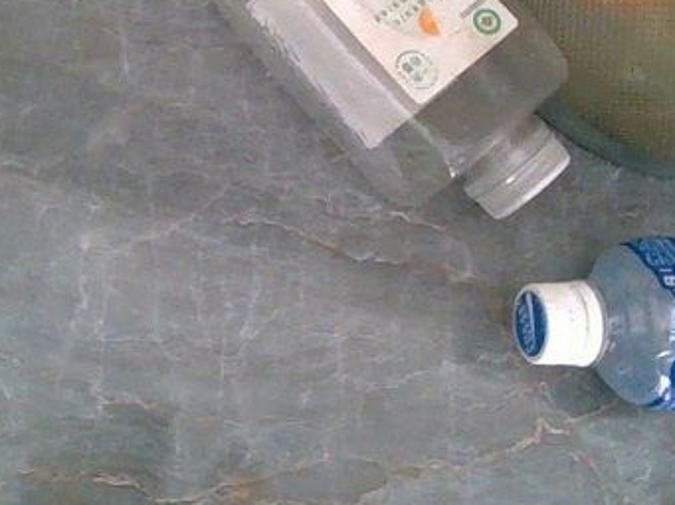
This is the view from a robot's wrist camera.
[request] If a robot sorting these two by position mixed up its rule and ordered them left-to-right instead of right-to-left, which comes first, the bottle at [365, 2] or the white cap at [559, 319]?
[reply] The bottle
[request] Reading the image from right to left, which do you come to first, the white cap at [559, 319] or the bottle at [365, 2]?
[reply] The white cap
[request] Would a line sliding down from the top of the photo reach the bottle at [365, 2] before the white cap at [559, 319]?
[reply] Yes
